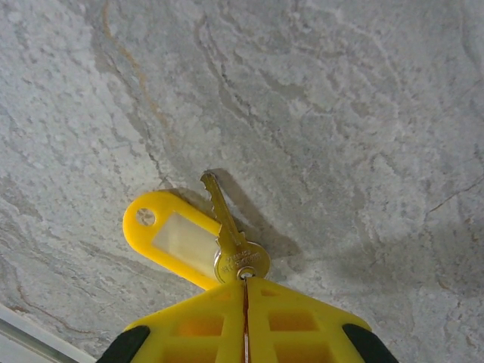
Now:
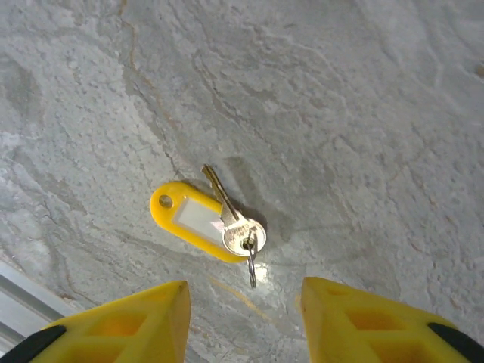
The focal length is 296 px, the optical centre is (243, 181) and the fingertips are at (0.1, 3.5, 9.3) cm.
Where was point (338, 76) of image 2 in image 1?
[395, 74]
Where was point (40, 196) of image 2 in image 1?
out of view
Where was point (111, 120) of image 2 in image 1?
[74, 105]
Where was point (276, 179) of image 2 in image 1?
[292, 199]
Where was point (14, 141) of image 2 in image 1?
out of view
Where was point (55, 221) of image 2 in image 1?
[0, 225]
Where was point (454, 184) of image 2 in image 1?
out of view
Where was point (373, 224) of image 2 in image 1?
[399, 257]
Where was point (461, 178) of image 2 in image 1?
out of view
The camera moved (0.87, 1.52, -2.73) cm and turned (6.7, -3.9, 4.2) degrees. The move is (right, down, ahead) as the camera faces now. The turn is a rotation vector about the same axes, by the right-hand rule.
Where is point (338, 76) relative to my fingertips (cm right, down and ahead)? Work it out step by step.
In image 1: (395, 74)
Lens distortion: small
Corrected for the turn = (395, 74) rotated by (-6.7, 3.9, -4.2) degrees = (408, 97)
Shift in x = 408 − 338 = 70 px
Pixels from centre = 408 − 243 = 165 px
Depth = (focal length × move right − pixels from centre × move ahead) / shift = (296 × 0.87 − 165 × (-2.73)) / 70 = (257.52 − (-450.45)) / 70 = 707.97 / 70 = 10.1 cm
Right of the camera = (x − centre x) × depth / focal length = (338 − 243) × 10.1 / 296 = 3.2 cm
Down from the camera = (y − centre y) × depth / focal length = (76 − 181) × 10.1 / 296 = -3.6 cm
Offset = (right, down, depth) − fingertips = (3.2, -3.6, 10.1) − (0.1, 3.5, 9.3) = (3.1, -7.1, 0.8) cm
Between the fingers? no
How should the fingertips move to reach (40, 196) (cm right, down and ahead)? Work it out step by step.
In image 1: out of view, so can't triangulate
Depth by eye ≈ 12.6 cm
Right of the camera = (x − centre x) × depth / focal length = (40 − 243) × 12.6 / 296 = -8.6 cm
Down from the camera = (y − centre y) × depth / focal length = (196 − 181) × 12.6 / 296 = 0.6 cm
Offset = (right, down, depth) − fingertips = (-8.6, 0.6, 12.6) − (0.1, 3.5, 9.3) = (-8.7, -2.9, 3.3) cm
Between the fingers? no
